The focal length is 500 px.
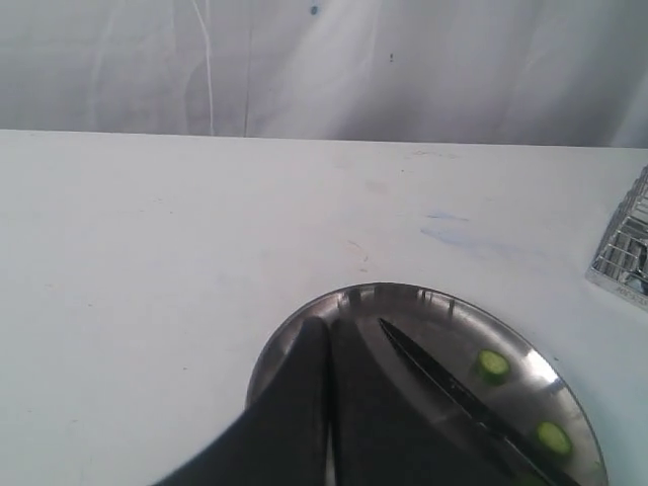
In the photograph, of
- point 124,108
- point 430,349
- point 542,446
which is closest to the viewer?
point 542,446

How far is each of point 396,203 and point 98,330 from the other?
14.07 inches

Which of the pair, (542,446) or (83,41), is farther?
(83,41)

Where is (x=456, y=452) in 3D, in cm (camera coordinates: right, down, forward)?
(1.8, 3.1, 6.7)

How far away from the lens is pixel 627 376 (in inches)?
17.46

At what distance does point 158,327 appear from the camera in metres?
0.426

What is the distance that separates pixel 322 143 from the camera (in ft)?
2.469

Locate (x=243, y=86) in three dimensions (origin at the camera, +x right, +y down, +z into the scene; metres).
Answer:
(-0.112, -0.190, 0.709)

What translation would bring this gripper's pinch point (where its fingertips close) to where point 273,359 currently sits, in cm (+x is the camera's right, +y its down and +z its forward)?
(-4.1, 8.2, 28.6)

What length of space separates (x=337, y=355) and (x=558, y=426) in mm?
357

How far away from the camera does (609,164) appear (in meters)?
0.801

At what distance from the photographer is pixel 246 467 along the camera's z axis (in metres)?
0.062

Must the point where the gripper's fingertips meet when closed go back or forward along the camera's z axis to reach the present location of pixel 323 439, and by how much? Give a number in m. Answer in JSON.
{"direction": "back", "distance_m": 0.047}

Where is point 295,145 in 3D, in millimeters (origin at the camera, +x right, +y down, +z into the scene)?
(-40, -111, 736)

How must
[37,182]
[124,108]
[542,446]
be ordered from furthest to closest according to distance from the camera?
[124,108]
[37,182]
[542,446]

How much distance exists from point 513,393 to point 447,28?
1.697 feet

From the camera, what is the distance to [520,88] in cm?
80.0

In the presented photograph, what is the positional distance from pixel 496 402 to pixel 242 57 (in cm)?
52.5

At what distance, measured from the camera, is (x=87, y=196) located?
559 millimetres

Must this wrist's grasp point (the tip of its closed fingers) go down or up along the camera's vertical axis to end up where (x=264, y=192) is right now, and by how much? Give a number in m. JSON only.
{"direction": "up", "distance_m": 0.066}

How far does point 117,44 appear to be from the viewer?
635mm

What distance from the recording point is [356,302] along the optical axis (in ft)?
1.535

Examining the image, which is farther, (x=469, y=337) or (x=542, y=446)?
(x=469, y=337)

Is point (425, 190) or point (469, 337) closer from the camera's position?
point (469, 337)

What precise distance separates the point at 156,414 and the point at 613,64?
0.826 meters

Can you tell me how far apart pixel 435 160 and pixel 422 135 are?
0.397 ft

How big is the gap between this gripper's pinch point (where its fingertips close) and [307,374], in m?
0.032
